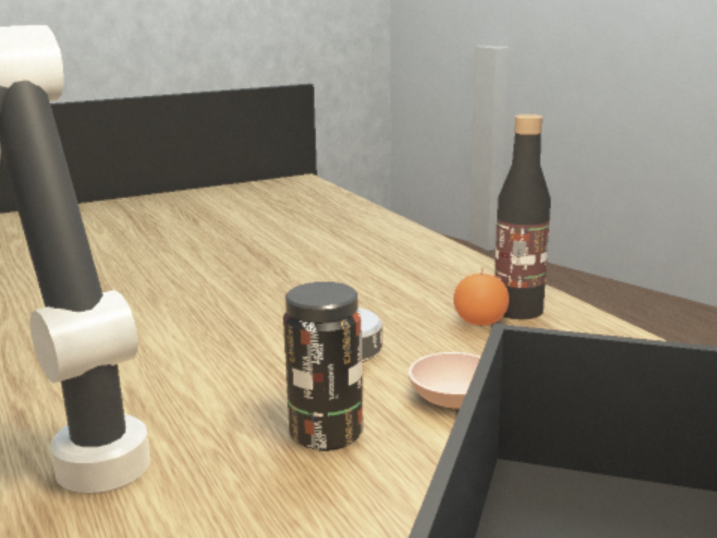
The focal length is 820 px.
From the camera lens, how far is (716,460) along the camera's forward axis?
2.023 ft

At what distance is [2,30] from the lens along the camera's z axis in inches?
23.91

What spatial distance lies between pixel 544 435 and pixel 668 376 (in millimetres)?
108

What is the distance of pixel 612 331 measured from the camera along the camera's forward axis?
0.919 m

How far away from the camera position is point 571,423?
0.643 metres

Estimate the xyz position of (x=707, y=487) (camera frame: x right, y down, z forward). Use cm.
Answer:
(26.9, 16.8, 62.6)

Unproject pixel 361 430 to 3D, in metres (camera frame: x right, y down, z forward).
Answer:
(0.003, 0.140, 0.706)

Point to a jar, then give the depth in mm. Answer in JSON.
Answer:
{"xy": [324, 364], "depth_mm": 661}

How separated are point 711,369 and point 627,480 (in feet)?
0.372

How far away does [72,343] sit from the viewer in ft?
1.965

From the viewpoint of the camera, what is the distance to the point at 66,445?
2.112ft

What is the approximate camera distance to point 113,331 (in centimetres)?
61.7

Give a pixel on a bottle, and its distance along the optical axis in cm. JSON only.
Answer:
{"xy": [524, 224], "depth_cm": 91.8}

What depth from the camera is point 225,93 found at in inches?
61.93

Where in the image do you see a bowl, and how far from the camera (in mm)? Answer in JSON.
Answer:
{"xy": [443, 376], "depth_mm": 805}
